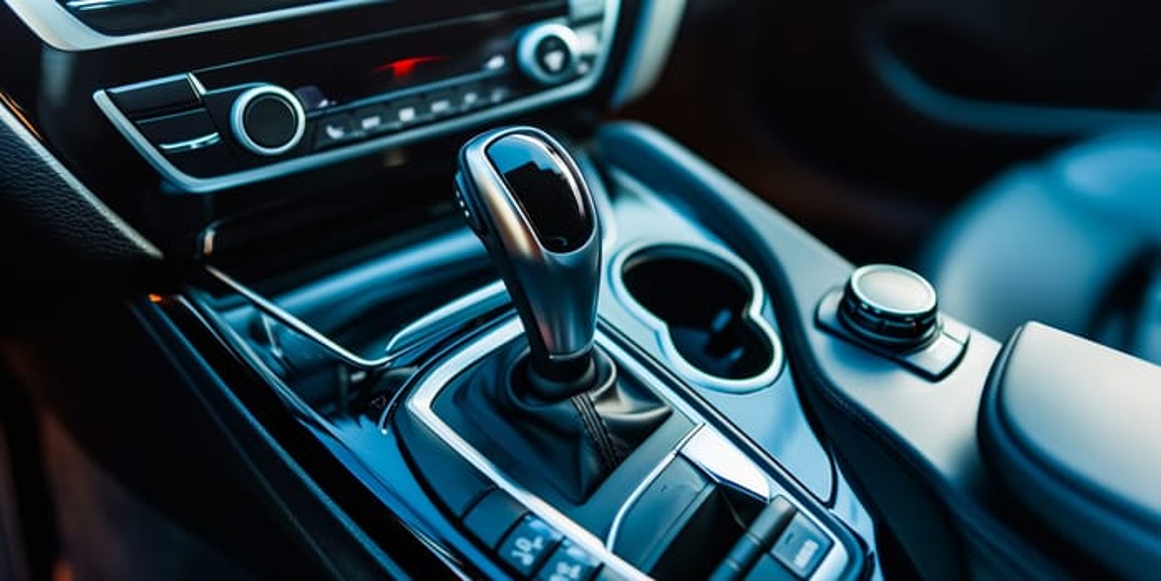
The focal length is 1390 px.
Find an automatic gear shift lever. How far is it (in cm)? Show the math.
Location: (539, 244)
Edge pixels: (506, 128), (579, 390)
Span in the image = √((579 - 506)² + (390 - 128)²) = 272 px
True span ≈ 11.4 cm
Distance = focal length × true span / span in the image = 1390 × 11.4 / 272 = 58.3 cm
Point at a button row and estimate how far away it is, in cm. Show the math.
Location: (405, 113)
Edge pixels: (315, 135), (510, 88)
Span in the image = √((510 - 315)² + (135 - 88)²) = 201 px
True span ≈ 10.4 cm
Distance = focal length × true span / span in the image = 1390 × 10.4 / 201 = 71.9 cm
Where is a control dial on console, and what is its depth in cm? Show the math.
Location: (889, 306)
Edge pixels: (843, 289), (937, 324)
Span in the image = √((937 - 843)² + (324 - 289)²) = 100 px
True span ≈ 5.0 cm
Distance = focal length × true span / span in the image = 1390 × 5.0 / 100 = 69.5 cm
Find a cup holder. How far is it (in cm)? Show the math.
Location: (704, 314)
Edge pixels: (636, 251), (772, 380)
Span in the image = √((772 - 636)² + (380 - 251)²) = 187 px
True span ≈ 10.2 cm
Distance = focal length × true span / span in the image = 1390 × 10.2 / 187 = 75.8 cm
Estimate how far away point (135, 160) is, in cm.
65.5
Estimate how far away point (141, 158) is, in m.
0.66
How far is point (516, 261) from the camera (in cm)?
57.9
